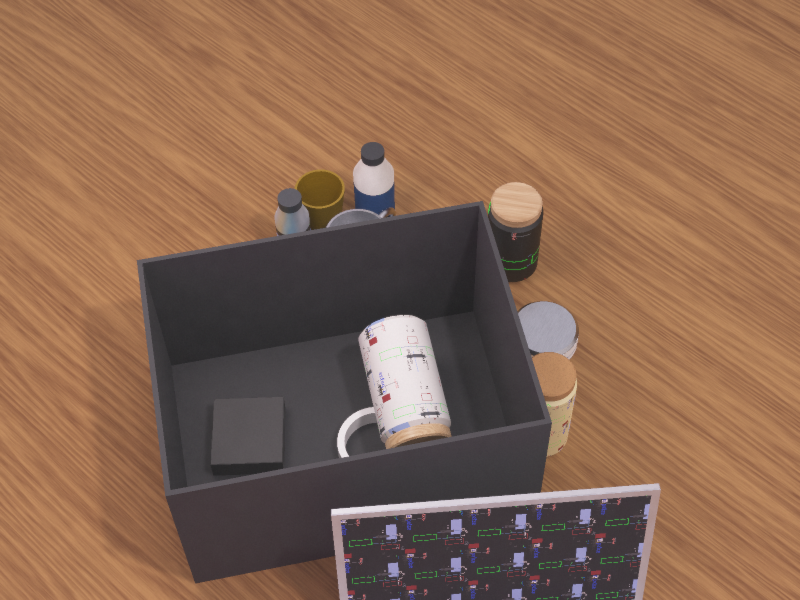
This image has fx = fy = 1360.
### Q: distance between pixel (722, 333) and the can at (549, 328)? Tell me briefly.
About 23 cm.

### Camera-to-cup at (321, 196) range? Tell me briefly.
Somewhere near 181 cm.

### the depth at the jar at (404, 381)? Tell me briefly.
Approximately 155 cm.

